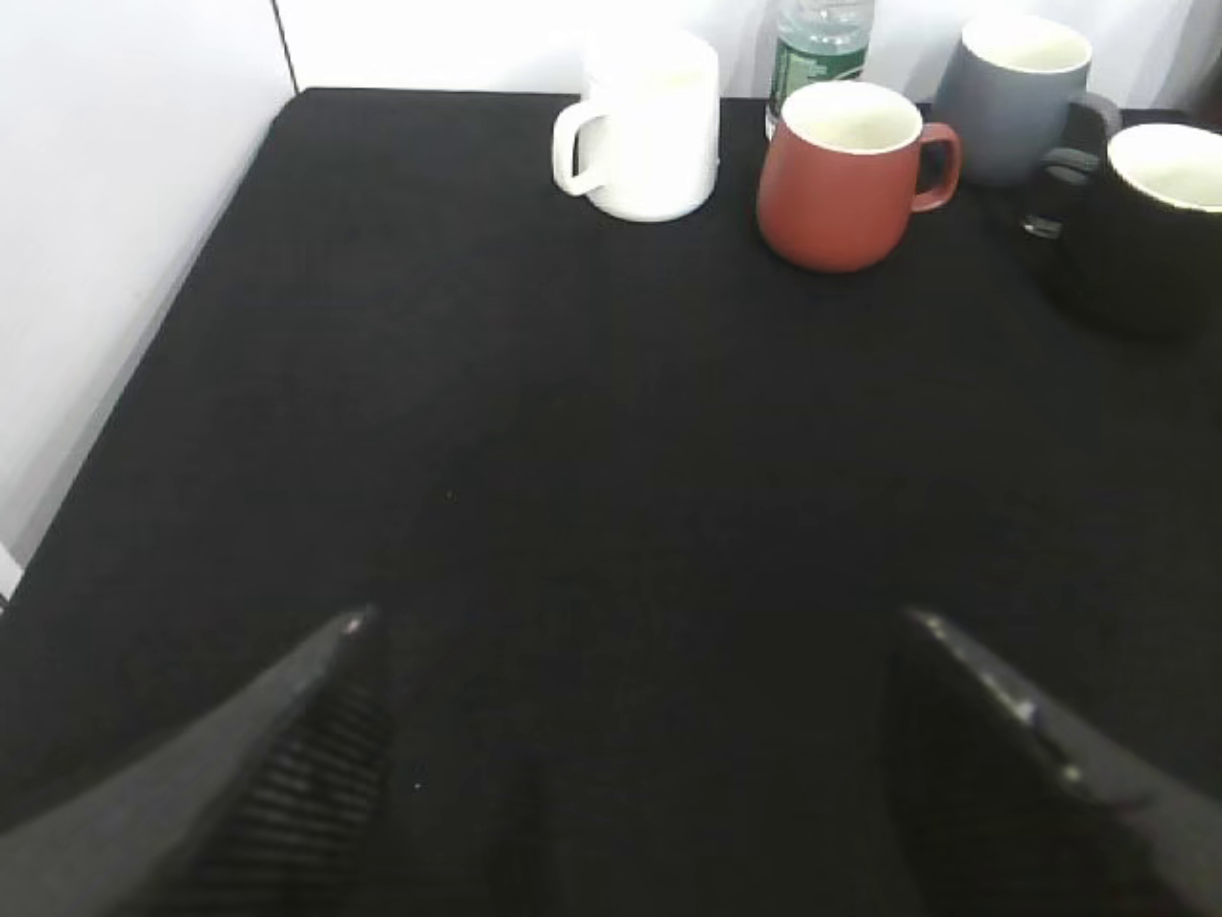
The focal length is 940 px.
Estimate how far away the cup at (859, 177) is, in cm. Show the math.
Real size ≈ 10.6 cm
Edges: (829, 272), (887, 91)
Apparent size = sqrt((887 - 829)^2 + (272 - 91)^2) = 190 px
Depth = focal length * real size / apparent size = 940 * 10.6 / 190 = 52.4 cm
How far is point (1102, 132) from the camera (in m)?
0.563
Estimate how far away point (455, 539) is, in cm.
41.4
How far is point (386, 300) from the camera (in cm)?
52.4
